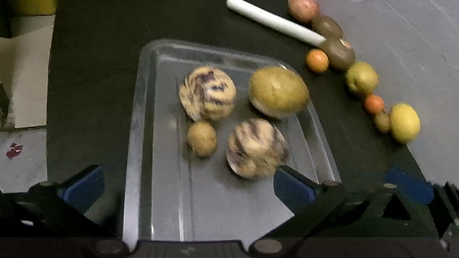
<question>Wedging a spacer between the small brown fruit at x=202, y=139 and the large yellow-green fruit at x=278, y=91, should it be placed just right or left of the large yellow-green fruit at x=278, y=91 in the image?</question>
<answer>left</answer>
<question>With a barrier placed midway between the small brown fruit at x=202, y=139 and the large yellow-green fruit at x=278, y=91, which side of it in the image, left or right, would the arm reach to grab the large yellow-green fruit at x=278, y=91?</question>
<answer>right</answer>
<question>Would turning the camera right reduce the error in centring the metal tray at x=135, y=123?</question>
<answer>no</answer>
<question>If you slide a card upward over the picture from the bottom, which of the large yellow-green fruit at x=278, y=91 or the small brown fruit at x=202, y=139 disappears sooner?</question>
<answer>the small brown fruit</answer>
